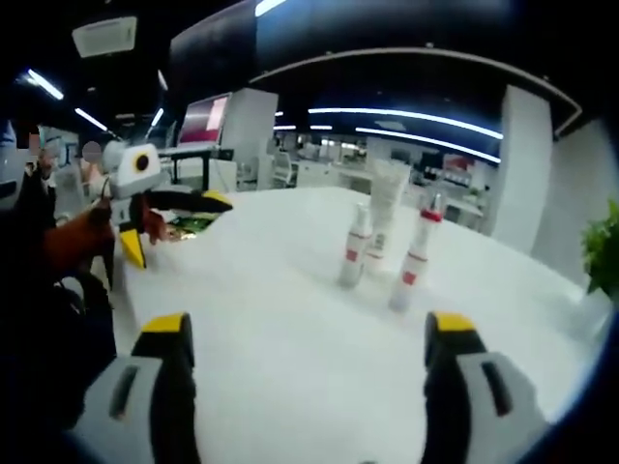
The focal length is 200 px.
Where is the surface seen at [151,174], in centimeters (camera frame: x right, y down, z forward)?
(-21.5, -7.4, 20.9)

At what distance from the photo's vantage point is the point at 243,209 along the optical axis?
0.595 metres

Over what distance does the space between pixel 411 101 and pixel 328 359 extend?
4.801 m

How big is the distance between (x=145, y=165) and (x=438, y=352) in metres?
0.329

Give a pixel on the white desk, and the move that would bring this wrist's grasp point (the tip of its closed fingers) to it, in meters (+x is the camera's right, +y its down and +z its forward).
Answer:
(290, 367), offset (-0.030, 0.085, 0.041)

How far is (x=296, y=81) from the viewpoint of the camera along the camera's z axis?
12.277ft

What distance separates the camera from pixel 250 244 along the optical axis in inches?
15.53

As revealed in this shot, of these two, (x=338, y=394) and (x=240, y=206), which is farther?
(x=240, y=206)

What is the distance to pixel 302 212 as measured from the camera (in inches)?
25.60

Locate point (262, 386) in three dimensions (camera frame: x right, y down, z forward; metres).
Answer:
(-0.043, 0.147, 0.144)

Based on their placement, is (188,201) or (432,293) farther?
(432,293)

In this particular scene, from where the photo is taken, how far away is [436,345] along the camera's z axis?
0.066 meters

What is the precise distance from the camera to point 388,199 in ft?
0.958

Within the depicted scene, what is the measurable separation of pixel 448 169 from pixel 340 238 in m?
5.317

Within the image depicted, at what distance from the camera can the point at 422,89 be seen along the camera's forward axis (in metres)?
2.702

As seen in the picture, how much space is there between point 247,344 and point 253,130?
5.072 m

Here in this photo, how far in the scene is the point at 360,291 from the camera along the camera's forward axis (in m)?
0.303

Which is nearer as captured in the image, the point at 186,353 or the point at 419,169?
the point at 186,353
